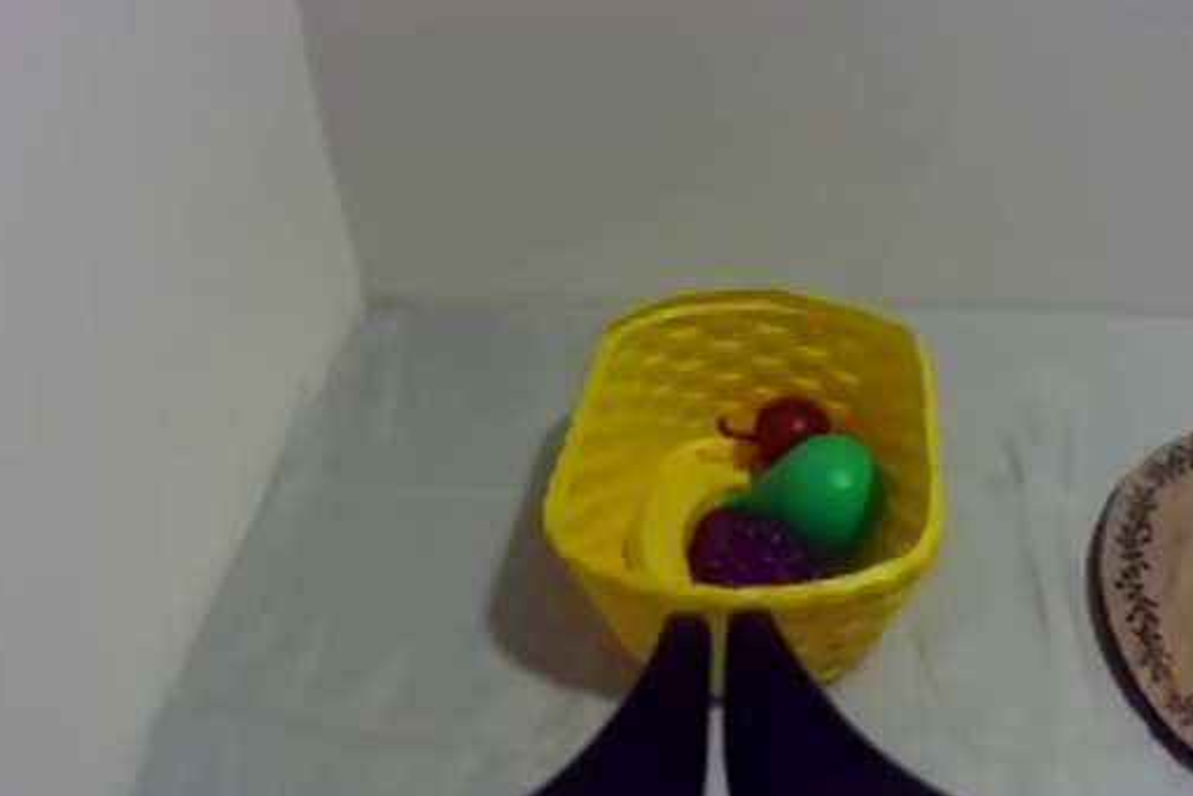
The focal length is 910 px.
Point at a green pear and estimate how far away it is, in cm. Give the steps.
Location: (822, 491)
Edge pixels: (777, 462), (877, 517)
Size in pixels = √((877 - 777)² + (517 - 462)²) = 114 px
Actual size ≈ 6.4 cm
Depth = focal length · actual size / size in pixels = 910 · 6.4 / 114 = 51.1 cm
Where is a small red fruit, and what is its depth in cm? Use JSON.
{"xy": [792, 423], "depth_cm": 56.1}
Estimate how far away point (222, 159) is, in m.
0.515
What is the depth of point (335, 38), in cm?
61.5
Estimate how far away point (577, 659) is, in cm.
48.1
